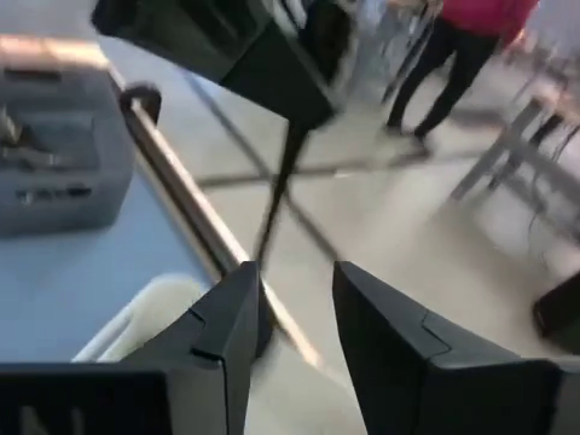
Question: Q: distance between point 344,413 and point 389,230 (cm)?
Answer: 190.0 cm

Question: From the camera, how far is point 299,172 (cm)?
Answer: 219.5 cm

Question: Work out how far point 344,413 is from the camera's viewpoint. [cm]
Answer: 28.0 cm

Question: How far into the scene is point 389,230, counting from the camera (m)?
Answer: 2.116 m

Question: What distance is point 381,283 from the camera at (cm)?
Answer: 9.2 cm

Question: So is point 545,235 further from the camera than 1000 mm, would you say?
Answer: yes

